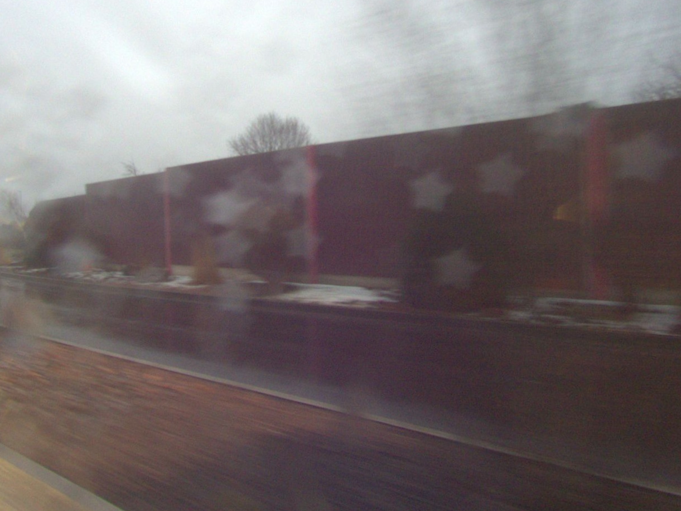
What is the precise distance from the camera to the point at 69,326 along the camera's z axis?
18643 millimetres

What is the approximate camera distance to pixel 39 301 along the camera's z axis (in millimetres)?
20851

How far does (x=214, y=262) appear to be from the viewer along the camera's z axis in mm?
13726

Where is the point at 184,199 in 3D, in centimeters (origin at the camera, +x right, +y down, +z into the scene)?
(-468, -163, 1622)

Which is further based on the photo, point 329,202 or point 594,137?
point 329,202

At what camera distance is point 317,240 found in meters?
13.2

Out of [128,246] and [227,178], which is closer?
[227,178]

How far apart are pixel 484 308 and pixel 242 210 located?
7648 mm

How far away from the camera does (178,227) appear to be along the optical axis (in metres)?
16.6

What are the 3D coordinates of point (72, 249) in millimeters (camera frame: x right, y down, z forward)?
(-9448, -186, 18643)

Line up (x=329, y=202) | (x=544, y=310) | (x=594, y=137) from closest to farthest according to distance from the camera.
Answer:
(x=594, y=137) → (x=544, y=310) → (x=329, y=202)

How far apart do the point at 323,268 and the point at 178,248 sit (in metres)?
5.73

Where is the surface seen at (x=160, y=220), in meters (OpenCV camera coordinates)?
(-5.77, -1.09, 17.21)

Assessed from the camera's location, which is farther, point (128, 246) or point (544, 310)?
point (128, 246)

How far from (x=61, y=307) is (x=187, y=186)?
272 inches

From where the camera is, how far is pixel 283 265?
12.3 metres

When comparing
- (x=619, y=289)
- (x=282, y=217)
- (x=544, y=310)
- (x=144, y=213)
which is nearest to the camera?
(x=619, y=289)

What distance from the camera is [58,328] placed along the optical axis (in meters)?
18.6

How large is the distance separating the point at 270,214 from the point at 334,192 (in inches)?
64.2

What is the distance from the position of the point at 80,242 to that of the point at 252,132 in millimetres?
43260

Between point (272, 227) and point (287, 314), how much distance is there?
2.29m

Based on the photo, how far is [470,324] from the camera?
8856 mm

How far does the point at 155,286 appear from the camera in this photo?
45.9 ft
